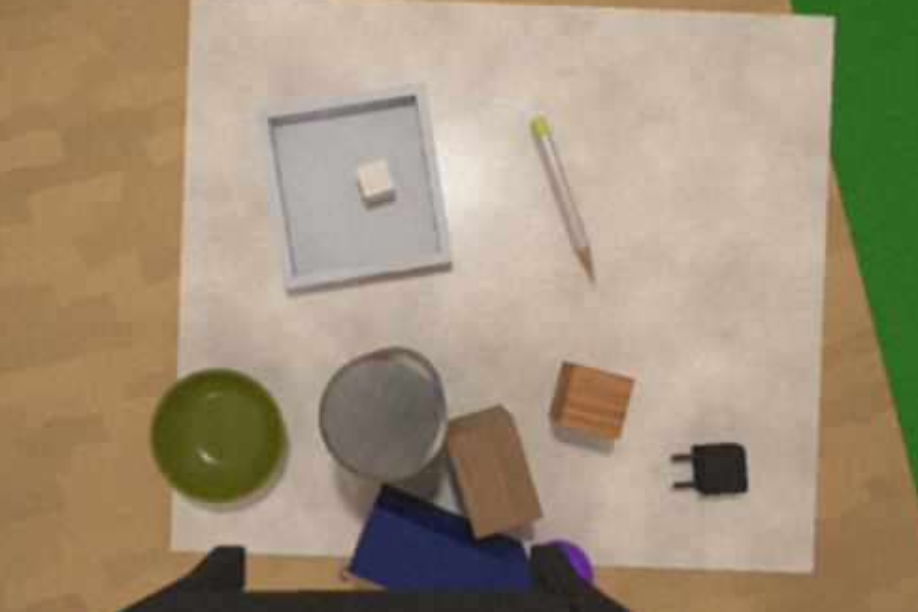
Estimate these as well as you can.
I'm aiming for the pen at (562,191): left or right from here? right
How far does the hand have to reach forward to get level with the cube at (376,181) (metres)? 0.265 metres
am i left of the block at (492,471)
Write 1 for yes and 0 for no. 1
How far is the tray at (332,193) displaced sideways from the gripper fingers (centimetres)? left by 5.7 centimetres
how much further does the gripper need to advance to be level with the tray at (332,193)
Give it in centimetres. 28.5 centimetres
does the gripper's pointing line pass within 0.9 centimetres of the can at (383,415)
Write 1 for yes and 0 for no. 0
